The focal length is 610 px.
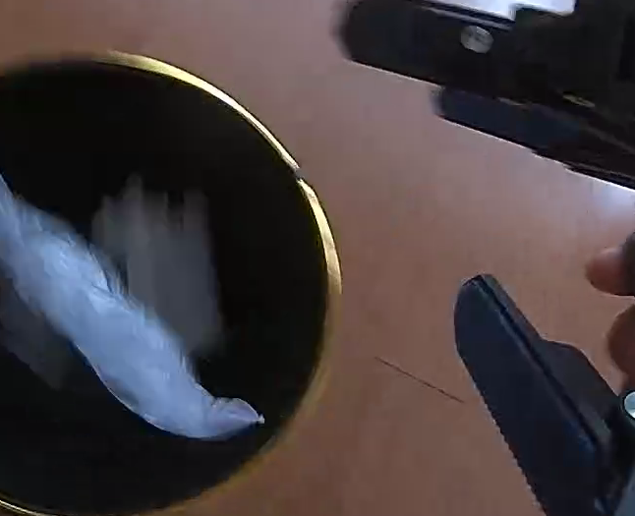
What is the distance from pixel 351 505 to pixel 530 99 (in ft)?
1.821

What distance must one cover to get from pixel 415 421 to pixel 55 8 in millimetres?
591

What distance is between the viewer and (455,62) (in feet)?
0.401

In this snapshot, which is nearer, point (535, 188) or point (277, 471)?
point (277, 471)

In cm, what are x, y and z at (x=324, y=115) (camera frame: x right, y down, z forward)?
(1.0, -16.2, 68.3)

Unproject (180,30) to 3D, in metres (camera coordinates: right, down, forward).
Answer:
(-0.150, -0.250, 0.625)

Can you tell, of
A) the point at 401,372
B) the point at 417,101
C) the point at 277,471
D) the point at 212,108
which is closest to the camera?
the point at 212,108

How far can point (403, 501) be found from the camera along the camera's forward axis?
613 millimetres

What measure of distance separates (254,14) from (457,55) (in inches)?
24.10

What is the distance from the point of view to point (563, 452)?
0.263 feet

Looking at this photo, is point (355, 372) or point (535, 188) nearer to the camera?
point (355, 372)

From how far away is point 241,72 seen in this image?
647 millimetres

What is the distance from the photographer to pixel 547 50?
0.106m

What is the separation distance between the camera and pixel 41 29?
54.9 centimetres

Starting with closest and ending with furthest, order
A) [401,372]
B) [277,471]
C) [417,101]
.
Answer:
1. [277,471]
2. [401,372]
3. [417,101]

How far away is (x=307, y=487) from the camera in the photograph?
57.5 centimetres

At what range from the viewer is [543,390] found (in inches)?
3.43

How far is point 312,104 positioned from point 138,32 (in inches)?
8.40

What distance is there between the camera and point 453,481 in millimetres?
642

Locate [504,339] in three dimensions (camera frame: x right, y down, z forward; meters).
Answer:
(0.032, 0.015, 0.100)

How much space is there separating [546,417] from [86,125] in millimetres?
316

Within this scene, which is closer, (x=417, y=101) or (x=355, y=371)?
(x=355, y=371)

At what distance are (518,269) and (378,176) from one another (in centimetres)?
22.6
